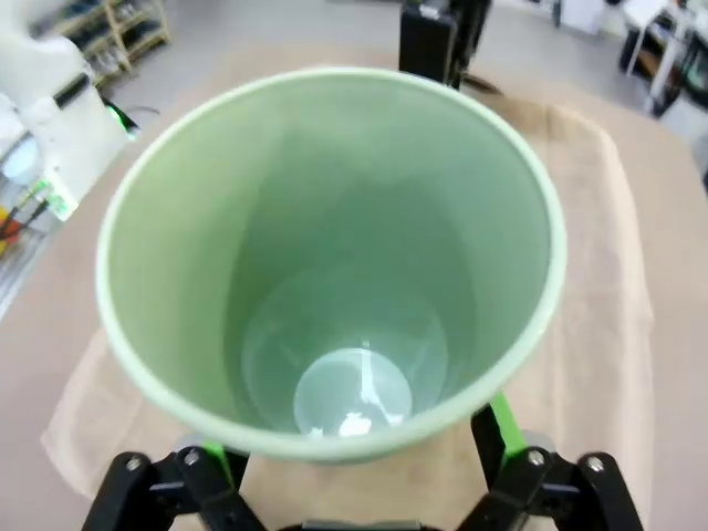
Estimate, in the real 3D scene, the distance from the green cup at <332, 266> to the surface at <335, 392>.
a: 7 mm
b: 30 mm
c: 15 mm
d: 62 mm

d

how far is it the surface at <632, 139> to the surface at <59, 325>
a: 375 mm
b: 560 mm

b

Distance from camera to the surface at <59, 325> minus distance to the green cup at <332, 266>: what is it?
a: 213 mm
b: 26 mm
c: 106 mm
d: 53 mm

c

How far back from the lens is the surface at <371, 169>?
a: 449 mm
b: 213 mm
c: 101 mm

c

